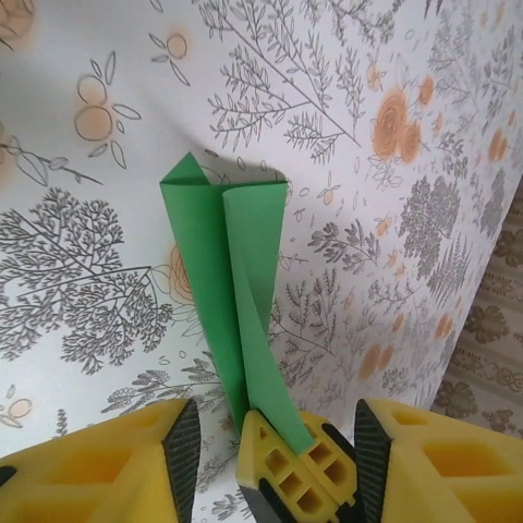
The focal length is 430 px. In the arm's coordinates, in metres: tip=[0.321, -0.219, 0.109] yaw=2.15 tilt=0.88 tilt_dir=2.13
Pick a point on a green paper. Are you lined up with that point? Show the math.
Green paper: at (226, 226)
Spot straight below the gripper: (68, 285)
Gap right in the image: about 0.073 m
Gap up in the image: about 0.000 m
Image right, in the arm's axes = (cos(yaw), sin(yaw)) = (cos(2.15), sin(2.15)) = (-0.547, 0.837)
Image up, in the arm's axes = (-sin(yaw), cos(yaw)) = (-0.837, -0.547)
Move = gap right * image right + gap up * image up = 0.073 * (-0.547, 0.837) + 0.000 * (-0.837, -0.547) = (-0.040, 0.061) m
Target = tip + move = (0.321, -0.219) + (-0.040, 0.061) = (0.281, -0.158) m
Length of the move = sqrt((-0.040)^2 + 0.061^2) = 0.073 m
Lined up (within 0.02 m)? 0.073 >= 0.02, so no
